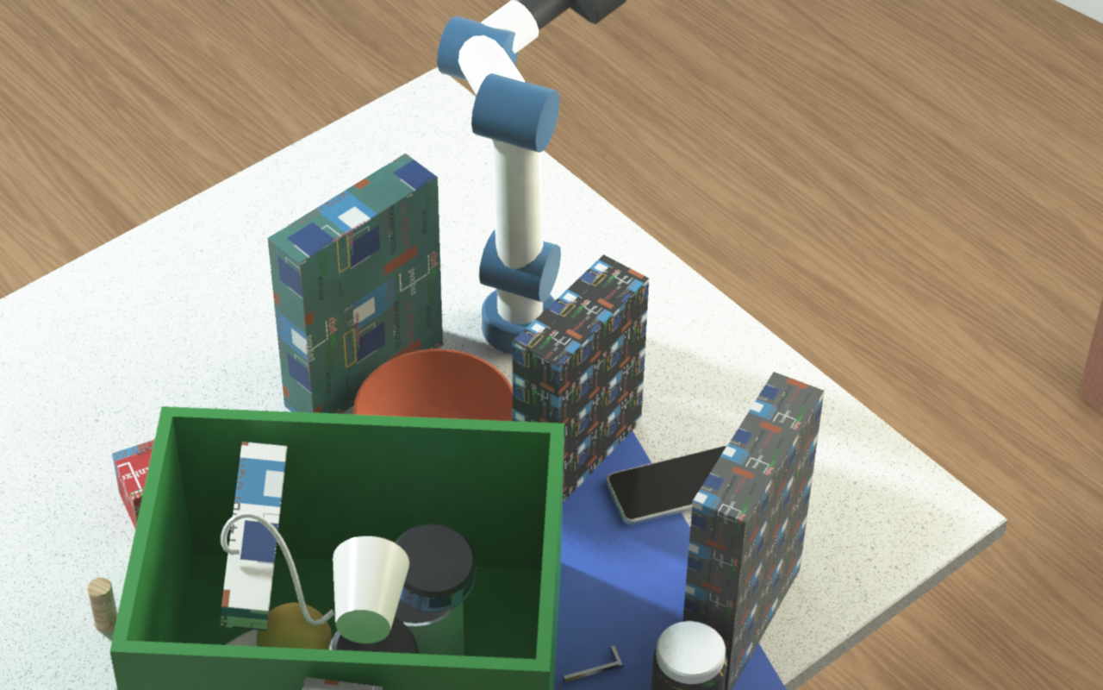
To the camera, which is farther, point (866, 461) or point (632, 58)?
point (632, 58)

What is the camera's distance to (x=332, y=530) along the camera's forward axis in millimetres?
2537

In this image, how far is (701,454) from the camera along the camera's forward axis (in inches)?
105.21

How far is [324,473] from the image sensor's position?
2.471 meters

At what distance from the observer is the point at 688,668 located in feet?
7.561

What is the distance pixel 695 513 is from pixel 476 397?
492 millimetres

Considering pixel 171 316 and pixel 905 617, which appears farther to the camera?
pixel 905 617

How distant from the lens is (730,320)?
9.268 feet

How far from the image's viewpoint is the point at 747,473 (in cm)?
229.4

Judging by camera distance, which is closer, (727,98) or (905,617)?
(905,617)

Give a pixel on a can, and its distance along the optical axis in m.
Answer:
[437,567], 2.380 m

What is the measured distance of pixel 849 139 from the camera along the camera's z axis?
170.66 inches

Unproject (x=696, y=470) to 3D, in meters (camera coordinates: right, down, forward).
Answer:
(0.158, 0.136, 2.656)

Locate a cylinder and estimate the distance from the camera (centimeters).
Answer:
(102,604), 247.3 centimeters

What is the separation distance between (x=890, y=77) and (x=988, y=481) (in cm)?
96.4

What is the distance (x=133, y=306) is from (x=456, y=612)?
0.655 metres

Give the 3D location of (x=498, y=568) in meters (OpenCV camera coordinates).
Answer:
(-0.056, 0.235, 2.567)

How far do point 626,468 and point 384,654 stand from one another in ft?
1.715

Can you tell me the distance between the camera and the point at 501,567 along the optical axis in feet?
8.423
